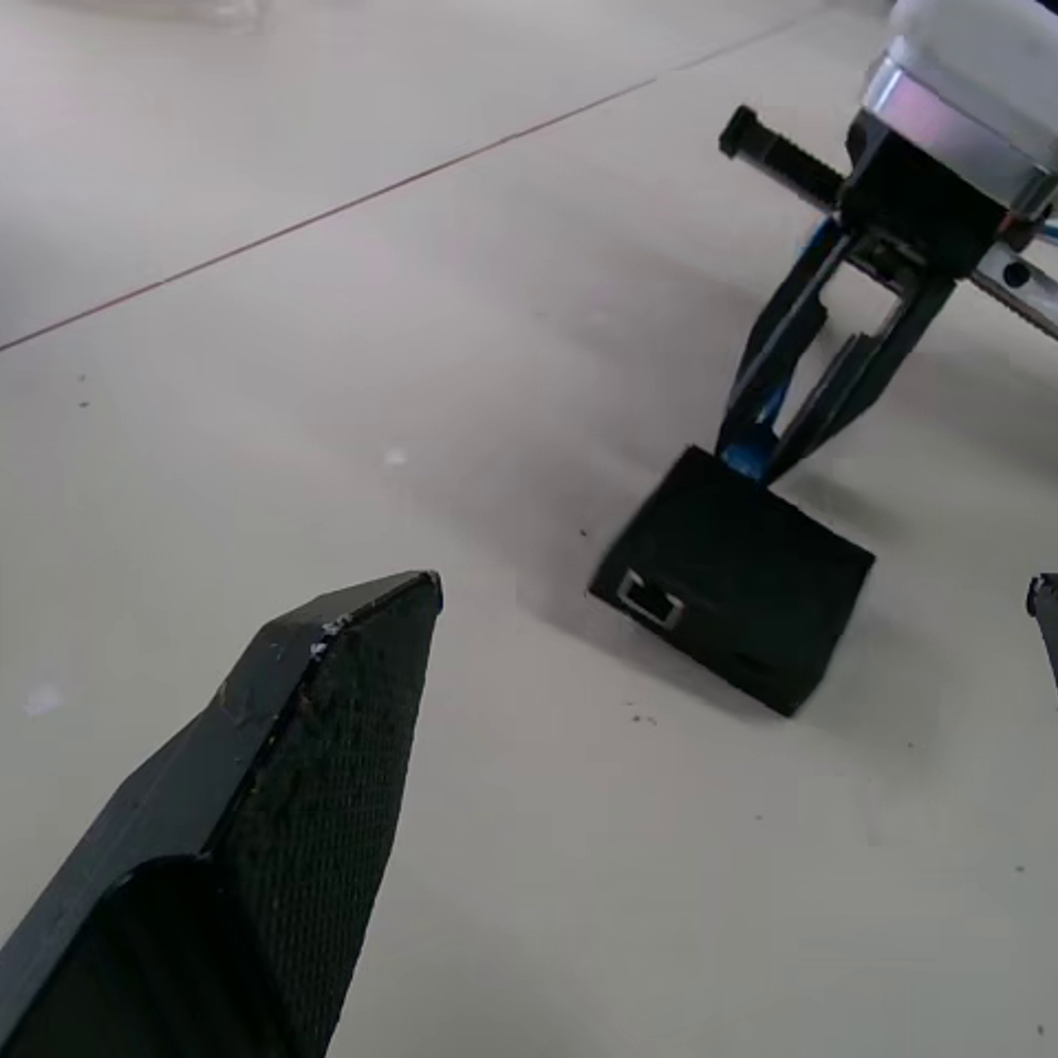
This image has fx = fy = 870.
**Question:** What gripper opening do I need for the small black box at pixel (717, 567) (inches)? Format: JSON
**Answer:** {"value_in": 2.2}

